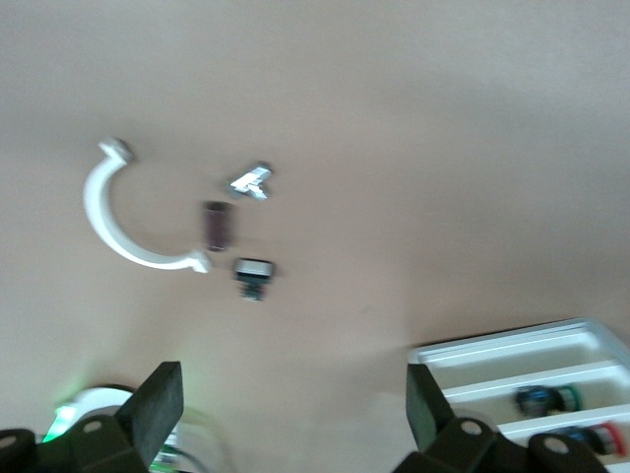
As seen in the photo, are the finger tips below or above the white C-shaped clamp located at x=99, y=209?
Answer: below
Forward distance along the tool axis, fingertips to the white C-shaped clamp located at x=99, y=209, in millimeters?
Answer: 333
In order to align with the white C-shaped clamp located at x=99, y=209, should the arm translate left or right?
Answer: left
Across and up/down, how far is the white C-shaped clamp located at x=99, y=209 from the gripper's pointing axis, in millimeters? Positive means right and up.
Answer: (-273, 74)
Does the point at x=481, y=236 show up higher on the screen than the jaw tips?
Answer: yes
